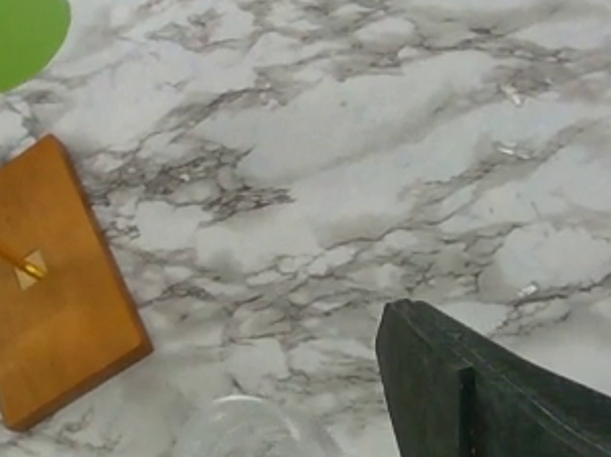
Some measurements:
1. How far is the surface at column 246, row 163 from the surface at column 132, row 382?
18.1 cm
2. Depth reading at the surface at column 246, row 163?
60.0 cm
3. How far back from the lens is the surface at column 252, row 112?
61.7 cm
4. Taking 40 cm as the threshold, is the surface at column 309, row 271 beyond it from the camera? Yes or no?
yes
5. Is the surface at column 21, row 240 in excess of 40 cm from the lens? Yes or no?
yes
6. Find the depth of the surface at column 183, row 346.
55.4 cm
7. What's the camera's distance to the surface at column 459, row 297?
51.8 cm
8. What is the depth value of the surface at column 132, row 382?
55.4 cm
